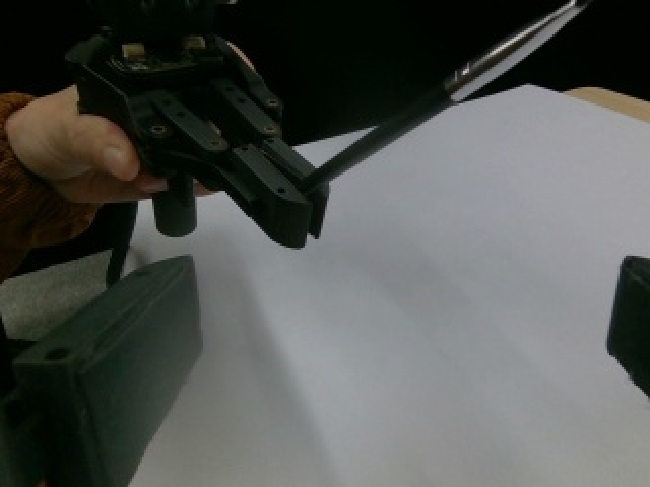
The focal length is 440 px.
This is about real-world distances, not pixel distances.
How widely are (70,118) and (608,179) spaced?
0.37 metres

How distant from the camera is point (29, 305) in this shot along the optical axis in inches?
59.14

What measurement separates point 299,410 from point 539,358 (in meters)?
0.13

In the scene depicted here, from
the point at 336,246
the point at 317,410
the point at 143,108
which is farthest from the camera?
the point at 336,246

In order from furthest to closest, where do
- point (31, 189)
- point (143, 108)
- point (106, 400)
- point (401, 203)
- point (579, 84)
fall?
point (579, 84), point (401, 203), point (31, 189), point (143, 108), point (106, 400)

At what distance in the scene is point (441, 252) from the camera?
307mm

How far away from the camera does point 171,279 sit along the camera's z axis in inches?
3.16

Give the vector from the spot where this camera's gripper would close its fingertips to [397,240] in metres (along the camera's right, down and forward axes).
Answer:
(0.036, -0.009, 0.217)

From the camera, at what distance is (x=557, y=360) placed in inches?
8.56

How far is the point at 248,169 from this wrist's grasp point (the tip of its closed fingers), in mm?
75

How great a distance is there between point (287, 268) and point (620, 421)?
220 mm

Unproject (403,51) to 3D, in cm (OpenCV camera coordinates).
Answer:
(15.1, -36.9, 83.4)

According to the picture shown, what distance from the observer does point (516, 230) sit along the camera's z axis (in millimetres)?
310

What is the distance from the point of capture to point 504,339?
9.24 inches

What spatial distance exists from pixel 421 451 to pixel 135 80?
20.0cm

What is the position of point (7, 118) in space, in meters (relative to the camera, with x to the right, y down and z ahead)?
(-0.163, -0.065, 0.242)

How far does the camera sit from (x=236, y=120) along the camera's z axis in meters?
0.20

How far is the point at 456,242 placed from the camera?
312mm

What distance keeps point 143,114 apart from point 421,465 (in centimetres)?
18.5

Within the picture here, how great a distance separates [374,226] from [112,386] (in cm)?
29.7

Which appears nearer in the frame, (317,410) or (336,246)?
(317,410)

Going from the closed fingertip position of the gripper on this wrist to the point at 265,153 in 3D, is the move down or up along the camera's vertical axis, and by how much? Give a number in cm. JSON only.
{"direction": "up", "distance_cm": 4.1}

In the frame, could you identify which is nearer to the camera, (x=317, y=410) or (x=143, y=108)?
(x=143, y=108)

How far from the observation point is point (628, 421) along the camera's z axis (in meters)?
0.18

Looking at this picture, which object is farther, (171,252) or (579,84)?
(579,84)

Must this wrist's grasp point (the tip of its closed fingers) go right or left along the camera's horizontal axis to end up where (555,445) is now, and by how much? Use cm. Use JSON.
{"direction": "right", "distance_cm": 8.2}

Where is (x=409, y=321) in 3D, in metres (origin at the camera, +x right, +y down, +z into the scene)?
(0.051, 0.047, 0.260)
